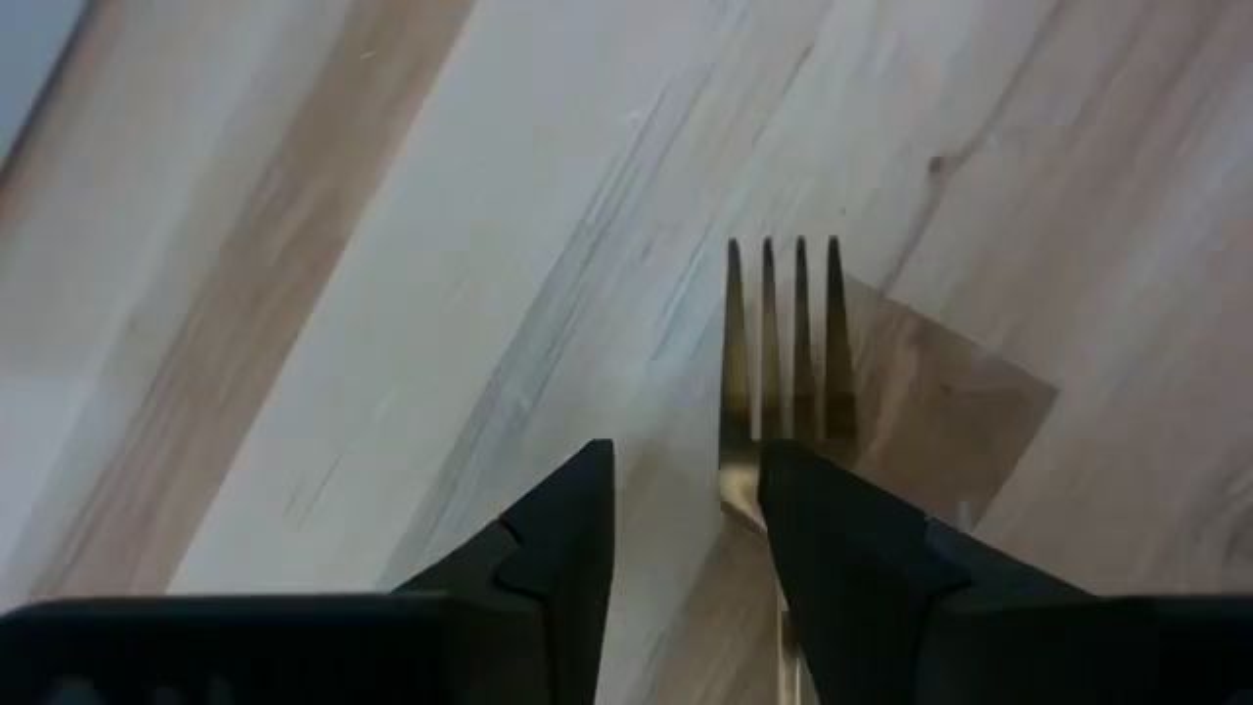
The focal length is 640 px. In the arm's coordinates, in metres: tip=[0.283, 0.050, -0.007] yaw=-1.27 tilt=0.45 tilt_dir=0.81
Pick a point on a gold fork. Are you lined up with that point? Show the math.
Gold fork: pixel (741, 435)
Spot straight below the gripper: (696, 465)
Error right in the picture ≈ 0.008 m
Error up in the picture ≈ 0.006 m
Picture right, in the arm's axes = (cos(yaw), sin(yaw)) = (cos(-1.27), sin(-1.27)) = (0.296, -0.955)
Picture up, in the arm's axes = (-sin(yaw), cos(yaw)) = (0.955, 0.296)
Move = error right × picture right + error up × picture up = 0.008 × (0.296, -0.955) + 0.006 × (0.955, 0.296) = (0.008, -0.006) m
Target = tip + move = (0.283, 0.050) + (0.008, -0.006) = (0.291, 0.044) m
Distance to move = √(0.008² + (-0.006)²) = 0.010 m
Lined up (within 0.02 m)? 0.010 < 0.02, so yes
